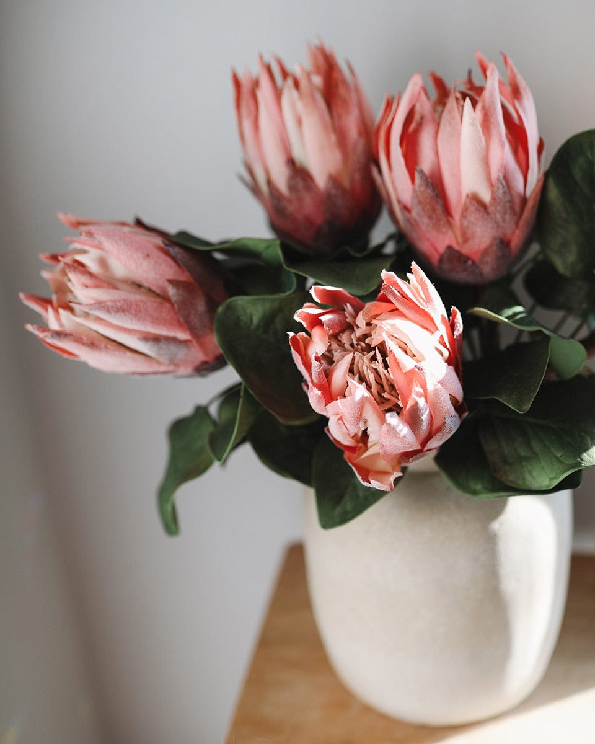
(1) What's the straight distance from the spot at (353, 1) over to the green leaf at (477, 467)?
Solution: approx 34.0 cm
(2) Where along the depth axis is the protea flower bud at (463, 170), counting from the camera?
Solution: About 56.6 cm.
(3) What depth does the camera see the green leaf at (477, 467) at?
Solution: Looks like 60.4 cm.
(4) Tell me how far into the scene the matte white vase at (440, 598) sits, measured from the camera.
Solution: Maybe 64.2 cm.
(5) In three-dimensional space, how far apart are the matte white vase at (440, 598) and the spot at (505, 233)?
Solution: Approximately 22.0 cm.
